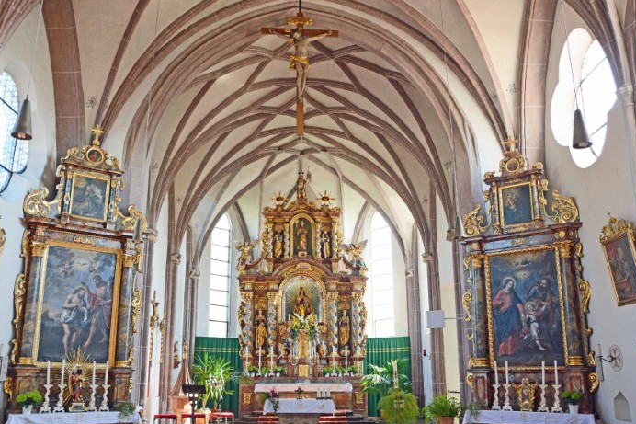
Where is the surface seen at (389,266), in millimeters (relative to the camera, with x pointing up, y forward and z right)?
(-2385, 29345, 3132)

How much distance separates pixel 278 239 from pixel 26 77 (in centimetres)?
1417

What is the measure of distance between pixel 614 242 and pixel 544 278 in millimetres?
2636

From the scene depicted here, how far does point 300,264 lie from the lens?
2640 centimetres

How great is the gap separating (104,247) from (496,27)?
399 inches

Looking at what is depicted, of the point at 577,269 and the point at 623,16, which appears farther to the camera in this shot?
the point at 577,269

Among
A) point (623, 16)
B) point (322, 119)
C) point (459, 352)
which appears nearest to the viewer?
point (623, 16)

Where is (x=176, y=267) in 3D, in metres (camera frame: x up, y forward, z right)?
(-1.95, 23.54, -5.00)

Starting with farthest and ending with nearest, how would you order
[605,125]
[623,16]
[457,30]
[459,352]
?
[459,352] > [457,30] > [605,125] > [623,16]

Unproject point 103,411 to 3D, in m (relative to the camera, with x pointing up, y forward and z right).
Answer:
(-4.09, 13.63, -4.41)

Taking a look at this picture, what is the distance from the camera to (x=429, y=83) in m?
16.7

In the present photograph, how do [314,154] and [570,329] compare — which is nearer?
[570,329]

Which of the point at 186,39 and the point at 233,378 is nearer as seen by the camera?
the point at 186,39

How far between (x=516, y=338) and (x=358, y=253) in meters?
12.9

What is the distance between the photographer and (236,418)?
24.8m

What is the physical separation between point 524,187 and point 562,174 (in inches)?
33.9

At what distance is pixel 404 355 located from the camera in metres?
26.9

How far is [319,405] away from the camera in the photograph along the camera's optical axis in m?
13.8

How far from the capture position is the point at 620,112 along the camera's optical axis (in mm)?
11876

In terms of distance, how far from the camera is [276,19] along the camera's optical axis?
676 inches

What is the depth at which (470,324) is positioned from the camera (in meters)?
15.9

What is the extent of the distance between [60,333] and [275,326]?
1273 centimetres

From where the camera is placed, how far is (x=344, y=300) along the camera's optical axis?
26448 mm
